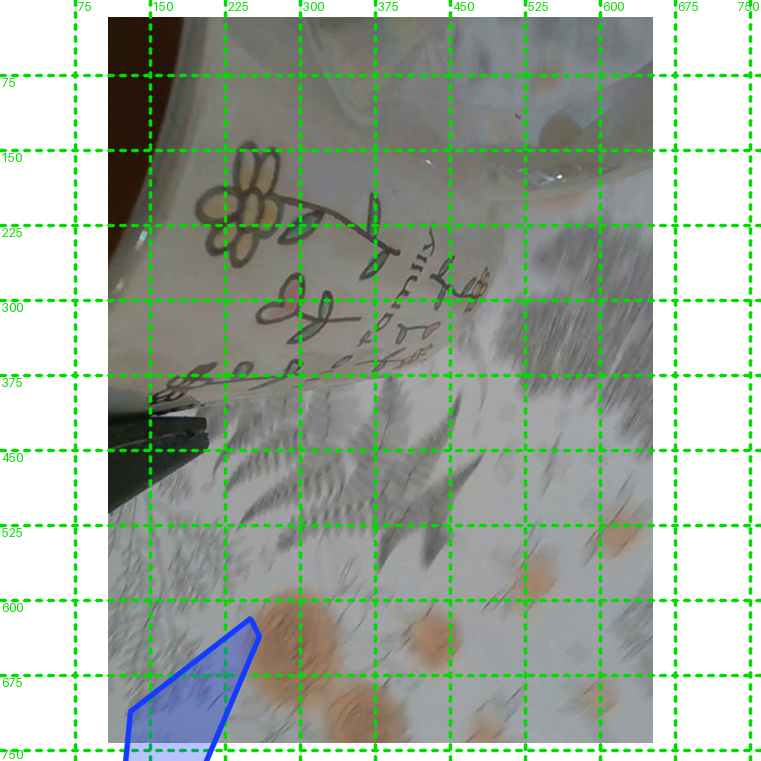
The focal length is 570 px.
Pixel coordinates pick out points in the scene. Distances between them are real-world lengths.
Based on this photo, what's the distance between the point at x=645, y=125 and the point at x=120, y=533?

31.5 centimeters

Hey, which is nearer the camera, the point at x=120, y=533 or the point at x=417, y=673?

the point at x=417, y=673

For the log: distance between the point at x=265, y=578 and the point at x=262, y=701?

4.6 centimeters

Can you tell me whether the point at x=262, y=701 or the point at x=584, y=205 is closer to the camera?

the point at x=262, y=701

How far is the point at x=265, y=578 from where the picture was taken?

23.6 centimeters

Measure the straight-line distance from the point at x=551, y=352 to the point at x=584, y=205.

7.7 centimeters

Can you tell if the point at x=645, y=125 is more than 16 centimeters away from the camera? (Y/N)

Y

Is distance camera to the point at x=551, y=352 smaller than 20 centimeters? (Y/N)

N

